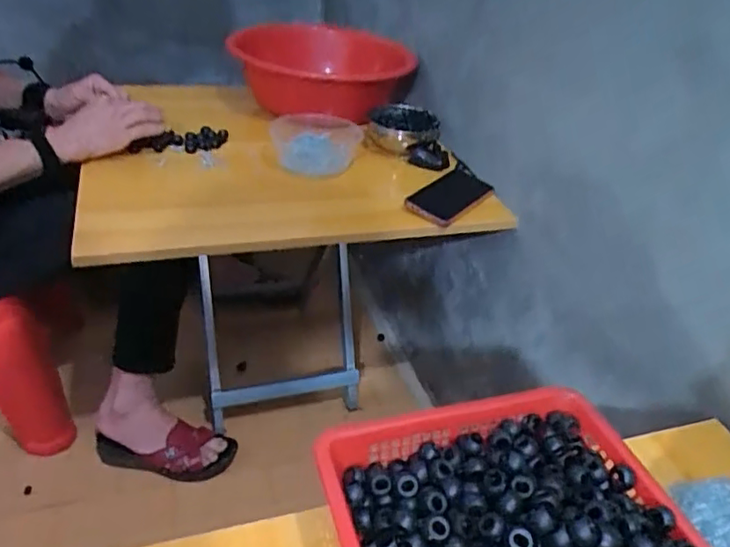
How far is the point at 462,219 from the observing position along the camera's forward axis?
829 millimetres

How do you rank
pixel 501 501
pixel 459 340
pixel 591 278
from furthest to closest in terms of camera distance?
pixel 459 340, pixel 591 278, pixel 501 501

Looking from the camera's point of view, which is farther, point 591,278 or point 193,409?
point 193,409

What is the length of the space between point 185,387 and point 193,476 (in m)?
0.334

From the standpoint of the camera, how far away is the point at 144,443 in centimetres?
96.2

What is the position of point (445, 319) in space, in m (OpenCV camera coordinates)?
(0.157, 0.090, 1.138)

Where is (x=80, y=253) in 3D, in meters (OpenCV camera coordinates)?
(-0.312, -0.022, 0.638)

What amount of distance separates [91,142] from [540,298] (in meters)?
0.683

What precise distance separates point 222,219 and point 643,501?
1.814 ft

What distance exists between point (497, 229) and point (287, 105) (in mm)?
435

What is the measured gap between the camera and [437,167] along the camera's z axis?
37.38 inches

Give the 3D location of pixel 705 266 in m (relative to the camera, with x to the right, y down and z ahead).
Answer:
(0.337, -0.007, 0.577)

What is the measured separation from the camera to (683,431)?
557 millimetres

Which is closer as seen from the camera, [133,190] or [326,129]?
[133,190]

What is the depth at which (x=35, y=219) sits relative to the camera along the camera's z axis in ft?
2.610

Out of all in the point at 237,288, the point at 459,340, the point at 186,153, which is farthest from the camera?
the point at 237,288

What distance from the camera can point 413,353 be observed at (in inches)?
50.09

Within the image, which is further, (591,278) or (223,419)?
(223,419)

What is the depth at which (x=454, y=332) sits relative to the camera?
1.105m

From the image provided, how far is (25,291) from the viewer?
83.9 cm

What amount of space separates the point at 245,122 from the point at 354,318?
0.577 m

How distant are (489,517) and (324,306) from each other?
3.299 feet

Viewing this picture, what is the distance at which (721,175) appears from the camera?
55.5 cm
